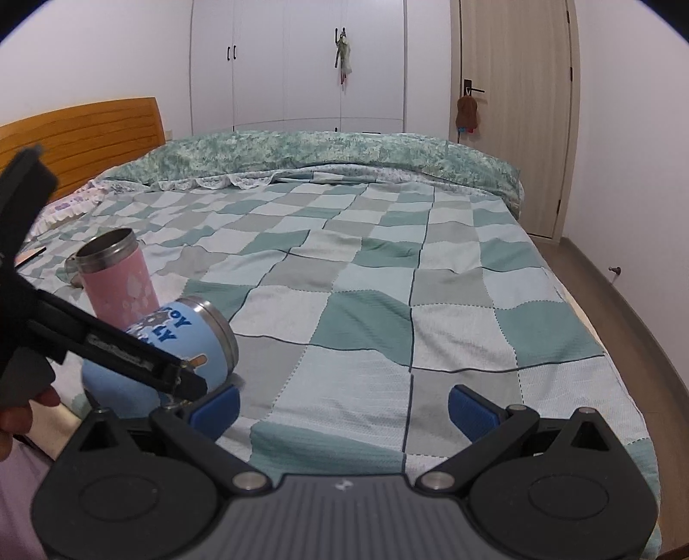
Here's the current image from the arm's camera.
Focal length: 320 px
Question: Do you have the checked blanket in sight?
Answer: yes

